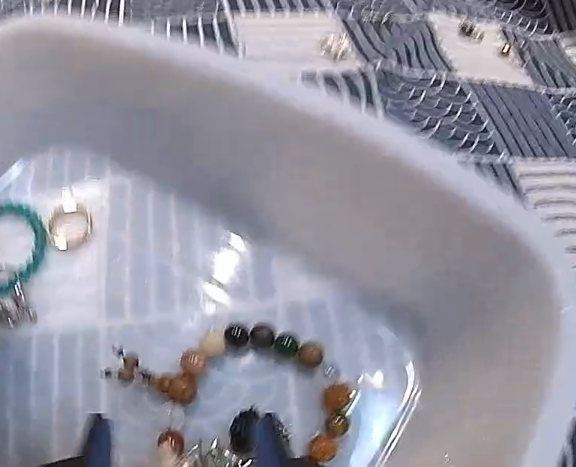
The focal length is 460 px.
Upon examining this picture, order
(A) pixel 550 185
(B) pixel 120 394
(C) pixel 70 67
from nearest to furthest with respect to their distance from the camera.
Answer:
(B) pixel 120 394, (C) pixel 70 67, (A) pixel 550 185

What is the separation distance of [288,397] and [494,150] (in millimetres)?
191

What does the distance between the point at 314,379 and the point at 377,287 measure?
4.5cm

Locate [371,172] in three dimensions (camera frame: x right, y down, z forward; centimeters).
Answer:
(2.9, -2.1, 15.4)

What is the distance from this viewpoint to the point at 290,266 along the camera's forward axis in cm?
19.9

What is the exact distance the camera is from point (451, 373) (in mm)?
167

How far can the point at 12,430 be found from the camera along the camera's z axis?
14.9 cm

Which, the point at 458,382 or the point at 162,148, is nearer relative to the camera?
the point at 458,382

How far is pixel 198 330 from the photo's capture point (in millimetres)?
180

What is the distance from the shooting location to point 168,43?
0.552ft

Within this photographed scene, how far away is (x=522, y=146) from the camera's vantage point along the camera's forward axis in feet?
0.865

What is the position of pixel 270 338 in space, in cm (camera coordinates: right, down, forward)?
(-0.6, 4.0, 17.4)

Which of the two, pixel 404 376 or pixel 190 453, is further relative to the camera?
pixel 404 376

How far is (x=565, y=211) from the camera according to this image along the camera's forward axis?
24.0cm

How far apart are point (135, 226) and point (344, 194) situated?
3.81 inches

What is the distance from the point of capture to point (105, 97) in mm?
192

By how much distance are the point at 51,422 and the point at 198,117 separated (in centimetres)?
13.6

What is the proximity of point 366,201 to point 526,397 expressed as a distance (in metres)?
0.085

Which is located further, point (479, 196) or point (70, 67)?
point (70, 67)

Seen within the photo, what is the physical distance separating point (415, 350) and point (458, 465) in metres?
0.061

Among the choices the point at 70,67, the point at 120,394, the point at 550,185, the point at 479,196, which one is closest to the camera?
the point at 479,196

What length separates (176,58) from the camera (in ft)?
0.539

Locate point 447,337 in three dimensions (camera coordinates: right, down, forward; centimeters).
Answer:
(6.4, 3.8, 17.2)
